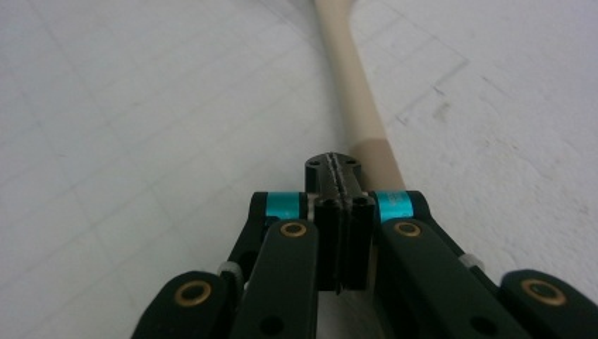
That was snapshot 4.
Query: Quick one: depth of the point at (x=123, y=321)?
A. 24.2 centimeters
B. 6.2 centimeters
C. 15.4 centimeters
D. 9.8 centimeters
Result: D.
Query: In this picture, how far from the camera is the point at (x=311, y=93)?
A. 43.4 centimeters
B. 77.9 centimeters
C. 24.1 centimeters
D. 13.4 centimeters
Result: D.
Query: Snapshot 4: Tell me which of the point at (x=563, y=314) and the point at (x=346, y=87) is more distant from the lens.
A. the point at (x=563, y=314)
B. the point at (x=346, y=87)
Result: B.
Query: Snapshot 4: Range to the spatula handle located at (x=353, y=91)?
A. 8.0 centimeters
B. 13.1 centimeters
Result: B.
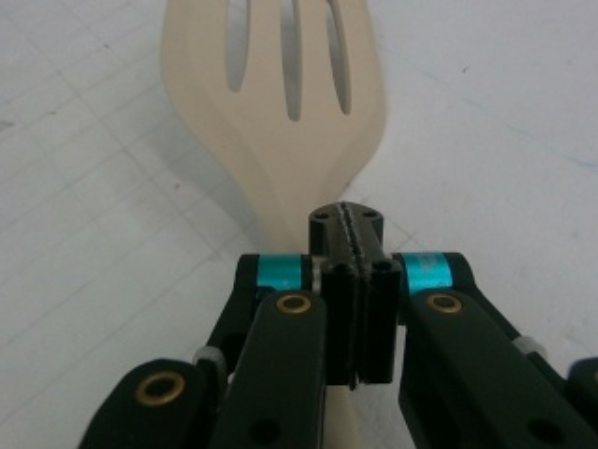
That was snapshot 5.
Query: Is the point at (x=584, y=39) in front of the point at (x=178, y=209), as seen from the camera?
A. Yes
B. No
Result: B.
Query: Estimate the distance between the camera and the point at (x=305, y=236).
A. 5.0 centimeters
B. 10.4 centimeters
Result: B.
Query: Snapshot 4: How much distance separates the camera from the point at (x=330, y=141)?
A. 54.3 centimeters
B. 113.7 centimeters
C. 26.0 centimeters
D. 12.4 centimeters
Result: D.
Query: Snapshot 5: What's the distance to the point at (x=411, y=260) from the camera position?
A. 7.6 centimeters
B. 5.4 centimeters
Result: A.
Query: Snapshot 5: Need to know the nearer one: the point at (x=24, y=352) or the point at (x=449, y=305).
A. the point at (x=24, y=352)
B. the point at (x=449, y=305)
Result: B.
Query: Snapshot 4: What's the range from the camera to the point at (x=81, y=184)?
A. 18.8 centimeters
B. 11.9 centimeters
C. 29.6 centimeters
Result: B.
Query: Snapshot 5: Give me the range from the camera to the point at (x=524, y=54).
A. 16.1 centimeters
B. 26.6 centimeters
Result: A.
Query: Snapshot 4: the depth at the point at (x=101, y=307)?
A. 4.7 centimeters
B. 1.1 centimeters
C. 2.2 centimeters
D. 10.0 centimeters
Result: D.
